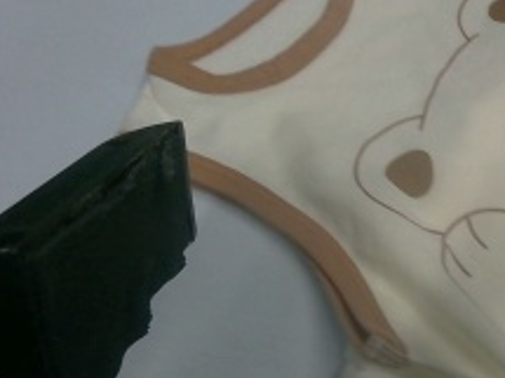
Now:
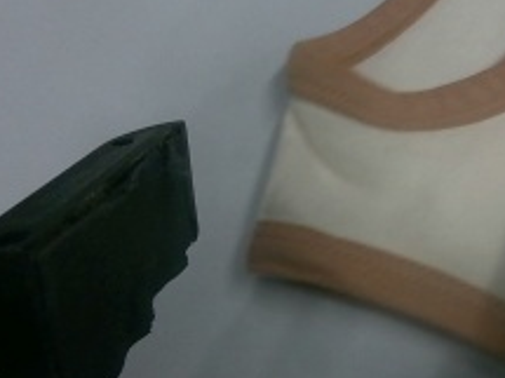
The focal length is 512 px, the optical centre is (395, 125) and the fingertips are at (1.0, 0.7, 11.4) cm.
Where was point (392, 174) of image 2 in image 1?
[199, 114]
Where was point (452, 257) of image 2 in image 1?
[224, 155]
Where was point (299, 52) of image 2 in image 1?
[157, 52]
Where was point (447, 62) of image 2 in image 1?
[247, 58]
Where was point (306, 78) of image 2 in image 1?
[160, 65]
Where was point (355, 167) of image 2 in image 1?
[179, 110]
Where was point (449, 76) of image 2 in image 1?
[246, 66]
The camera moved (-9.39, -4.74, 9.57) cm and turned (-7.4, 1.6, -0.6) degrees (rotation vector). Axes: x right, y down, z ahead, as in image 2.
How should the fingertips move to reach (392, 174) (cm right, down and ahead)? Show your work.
Match in image 1: (199, 114)
Lens distortion: small
With the camera's turn undone = (199, 114) rotated by (7.4, -1.6, 0.6) degrees = (181, 45)
Disparity in x = 181 - 392 = -211 px
Pixels from centre = 181 - 395 = -214 px
Depth = (focal length * move right - pixels from centre * move ahead) / disparity = (512 * (-9.39) - (-214) * 9.57) / (-211) = (-4807.68 - (-2047.98)) / (-211) = -2759.7 / (-211) = 13.1 cm
Right of the camera = (x - centre x) * depth / focal length = (392 - 395) * 13.1 / 512 = -0.1 cm
Down from the camera = (y - centre y) * depth / focal length = (174 - 125) * 13.1 / 512 = 1.3 cm
Offset = (right, down, depth) - fingertips = (-0.1, 1.3, 13.1) - (1.0, 0.7, 11.4) = (-1.1, 0.6, 1.7) cm
If I closed now, would that point be between the fingertips? no
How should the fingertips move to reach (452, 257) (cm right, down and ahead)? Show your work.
Match in image 1: (224, 155)
Lens distortion: small
With the camera's turn undone = (224, 155) rotated by (7.4, -1.6, 0.6) degrees = (208, 87)
Disparity in x = 208 - 452 = -244 px
Pixels from centre = 208 - 395 = -187 px
Depth = (focal length * move right - pixels from centre * move ahead) / disparity = (512 * (-9.39) - (-187) * 9.57) / (-244) = (-4807.68 - (-1789.59)) / (-244) = -3018.09 / (-244) = 12.4 cm
Right of the camera = (x - centre x) * depth / focal length = (452 - 395) * 12.4 / 512 = 1.4 cm
Down from the camera = (y - centre y) * depth / focal length = (257 - 125) * 12.4 / 512 = 3.2 cm
Offset = (right, down, depth) - fingertips = (1.4, 3.2, 12.4) - (1.0, 0.7, 11.4) = (0.4, 2.5, 1.0) cm
If I closed now, would that point be between the fingertips? no
